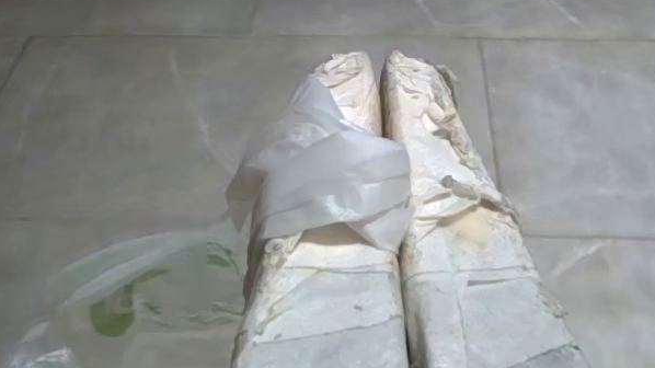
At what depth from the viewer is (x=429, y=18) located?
4.126 ft

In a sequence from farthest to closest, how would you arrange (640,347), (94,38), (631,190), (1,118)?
(94,38) > (1,118) > (631,190) > (640,347)

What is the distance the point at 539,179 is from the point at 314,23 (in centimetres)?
49.4

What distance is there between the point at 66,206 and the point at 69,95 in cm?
23.6

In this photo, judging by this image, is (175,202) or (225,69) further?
(225,69)

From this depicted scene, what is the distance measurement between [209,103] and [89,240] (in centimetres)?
29.5

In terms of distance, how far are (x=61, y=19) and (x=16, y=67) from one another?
141mm

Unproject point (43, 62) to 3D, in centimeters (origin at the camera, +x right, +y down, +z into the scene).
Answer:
(-50.1, -21.3, 121.8)

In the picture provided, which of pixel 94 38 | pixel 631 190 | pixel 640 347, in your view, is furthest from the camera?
pixel 94 38

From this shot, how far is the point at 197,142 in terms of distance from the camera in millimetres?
1087

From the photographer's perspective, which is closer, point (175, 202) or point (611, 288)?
point (611, 288)

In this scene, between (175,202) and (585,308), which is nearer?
(585,308)

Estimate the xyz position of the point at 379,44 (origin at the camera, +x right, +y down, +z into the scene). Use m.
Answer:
(0.088, -0.241, 1.206)

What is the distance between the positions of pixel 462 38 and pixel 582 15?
225mm

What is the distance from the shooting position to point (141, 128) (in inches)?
43.64

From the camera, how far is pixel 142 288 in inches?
36.66

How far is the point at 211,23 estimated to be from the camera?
127.2 centimetres

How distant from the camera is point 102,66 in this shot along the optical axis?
1208mm

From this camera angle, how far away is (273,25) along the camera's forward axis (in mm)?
1261

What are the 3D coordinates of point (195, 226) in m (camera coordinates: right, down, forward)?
(-0.184, 0.057, 0.988)

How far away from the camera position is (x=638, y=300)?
0.895m

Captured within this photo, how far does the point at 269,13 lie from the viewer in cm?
128.5

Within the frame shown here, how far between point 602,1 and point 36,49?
1031mm
